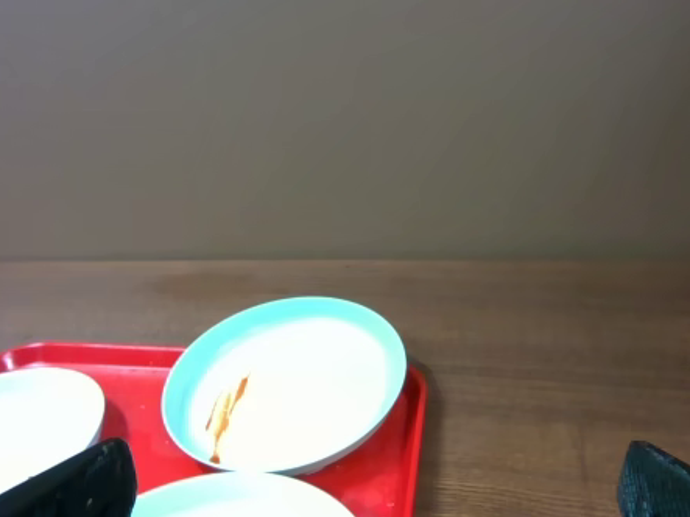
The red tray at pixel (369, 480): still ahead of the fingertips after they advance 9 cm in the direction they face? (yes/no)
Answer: yes
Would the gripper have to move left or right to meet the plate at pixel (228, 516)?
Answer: left
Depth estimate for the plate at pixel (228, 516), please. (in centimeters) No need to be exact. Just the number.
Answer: 29
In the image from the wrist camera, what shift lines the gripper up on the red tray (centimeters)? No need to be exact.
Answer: 1 left, 18 down
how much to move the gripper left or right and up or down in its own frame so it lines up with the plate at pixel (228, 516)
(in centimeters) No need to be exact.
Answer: 9 left, 17 down
